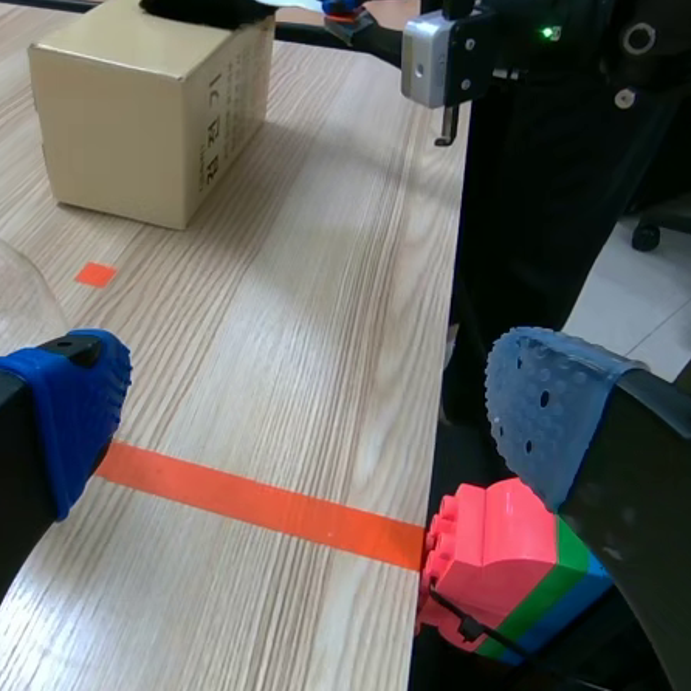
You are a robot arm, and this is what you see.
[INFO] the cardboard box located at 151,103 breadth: 4.9 inches
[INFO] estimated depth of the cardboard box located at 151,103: 13.5 inches
